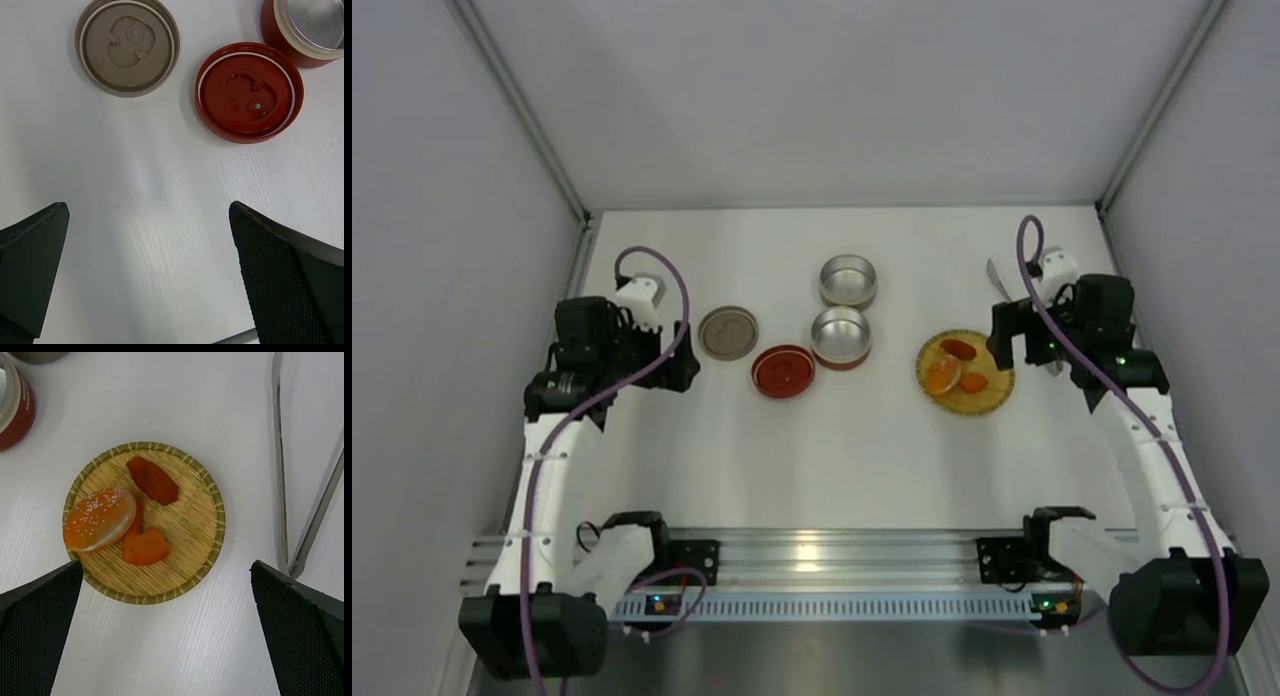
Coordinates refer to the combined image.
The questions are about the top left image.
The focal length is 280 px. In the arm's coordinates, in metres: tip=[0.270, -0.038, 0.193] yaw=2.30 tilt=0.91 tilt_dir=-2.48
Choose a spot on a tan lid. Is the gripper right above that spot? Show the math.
Tan lid: at (127, 45)
Where the gripper would land: (134, 195)
Offset right in the image ≈ -0.010 m
Offset up in the image ≈ 0.171 m
Image right, in the arm's axes = (cos(yaw), sin(yaw)) = (cos(2.30), sin(2.30)) = (-0.666, 0.746)
Image up, in the arm's axes = (-sin(yaw), cos(yaw)) = (-0.746, -0.666)
Move = offset right * image right + offset up * image up = -0.010 * (-0.666, 0.746) + 0.171 * (-0.746, -0.666) = (-0.121, -0.121) m
Goal = tip + move = (0.270, -0.038) + (-0.121, -0.121) = (0.149, -0.159) m
Length of the move = sqrt((-0.121)^2 + (-0.121)^2) = 0.171 m
Lined up (within 0.02 m)? 0.171 >= 0.02, so no
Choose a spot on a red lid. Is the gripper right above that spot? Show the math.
Red lid: at (249, 91)
Where the gripper would land: (134, 195)
Offset right in the image ≈ 0.131 m
Offset up in the image ≈ 0.118 m
Image right, in the arm's axes = (cos(yaw), sin(yaw)) = (cos(2.30), sin(2.30)) = (-0.666, 0.746)
Image up, in the arm's axes = (-sin(yaw), cos(yaw)) = (-0.746, -0.666)
Move = offset right * image right + offset up * image up = 0.131 * (-0.666, 0.746) + 0.118 * (-0.746, -0.666) = (-0.175, 0.019) m
Goal = tip + move = (0.270, -0.038) + (-0.175, 0.019) = (0.095, -0.019) m
Length of the move = sqrt((-0.175)^2 + 0.019^2) = 0.176 m
Lined up (within 0.02 m)? 0.176 >= 0.02, so no
